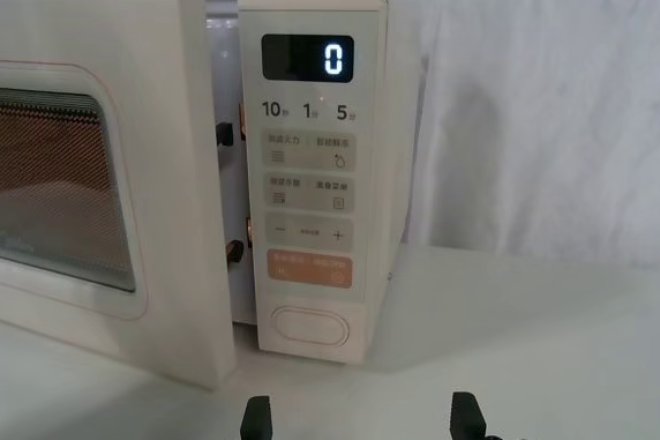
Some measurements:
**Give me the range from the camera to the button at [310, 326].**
About 32.5 cm.

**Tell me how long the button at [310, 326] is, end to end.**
About 5.6 cm.

